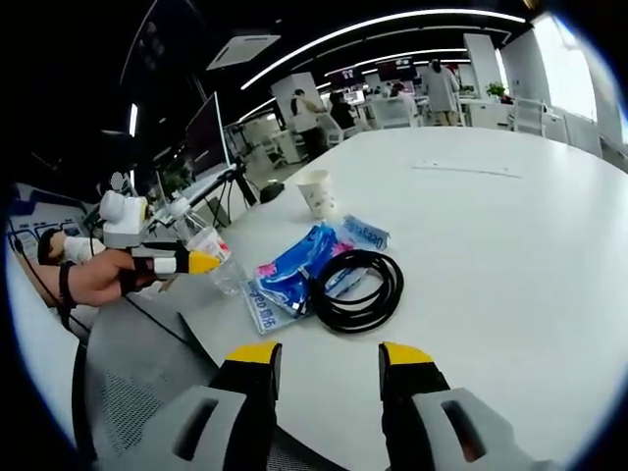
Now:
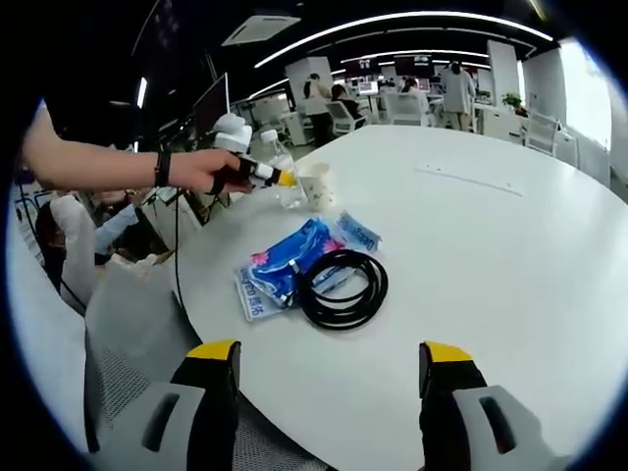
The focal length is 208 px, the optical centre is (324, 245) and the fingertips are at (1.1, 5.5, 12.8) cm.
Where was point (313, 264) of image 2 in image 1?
[323, 269]
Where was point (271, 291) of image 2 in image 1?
[282, 301]
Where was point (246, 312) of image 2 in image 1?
[258, 325]
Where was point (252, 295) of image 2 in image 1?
[263, 308]
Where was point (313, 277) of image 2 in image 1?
[325, 282]
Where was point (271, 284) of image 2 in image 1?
[281, 293]
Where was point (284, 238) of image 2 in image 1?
[290, 247]
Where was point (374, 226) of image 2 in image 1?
[379, 224]
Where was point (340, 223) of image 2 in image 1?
[346, 225]
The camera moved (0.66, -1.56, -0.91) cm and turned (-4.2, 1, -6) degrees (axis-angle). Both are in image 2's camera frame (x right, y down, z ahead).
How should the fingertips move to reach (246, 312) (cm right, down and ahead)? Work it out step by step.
In image 1: (258, 325)
Lens distortion: small
Corrected for the turn = (258, 325) rotated by (4.2, -1, 6) degrees = (249, 301)
Disparity in y = 301 - 312 = -11 px
Pixels from centre = 301 - 245 = 56 px
Depth = (focal length * move down - pixels from centre * move ahead) / disparity = (208 * (-1.56) - 56 * (-0.91)) / (-11) = (-324.48 - (-50.96)) / (-11) = -273.52 / (-11) = 24.9 cm
Right of the camera ~ -10.2 cm
Down from the camera ~ 8.7 cm
Offset = (right, down, depth) - fingertips = (-10.2, 8.7, 24.9) - (1.1, 5.5, 12.8) = (-11.3, 3.2, 12.1) cm
Would closing now pinch that exact spot? no
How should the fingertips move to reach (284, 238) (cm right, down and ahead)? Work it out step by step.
In image 1: (290, 247)
Lens distortion: small
Corrected for the turn = (290, 247) rotated by (4.2, -1, 6) degrees = (287, 228)
Disparity in y = 228 - 238 = -10 px
Pixels from centre = 228 - 245 = -17 px
Depth = (focal length * move down - pixels from centre * move ahead) / disparity = (208 * (-1.56) - (-17) * (-0.91)) / (-10) = (-324.48 - 15.47) / (-10) = -339.95 / (-10) = 34.0 cm
Right of the camera ~ -6.8 cm
Down from the camera ~ -1.1 cm
Offset = (right, down, depth) - fingertips = (-6.8, -1.1, 34.0) - (1.1, 5.5, 12.8) = (-7.9, -6.6, 21.2) cm
Would closing now pinch that exact spot? no
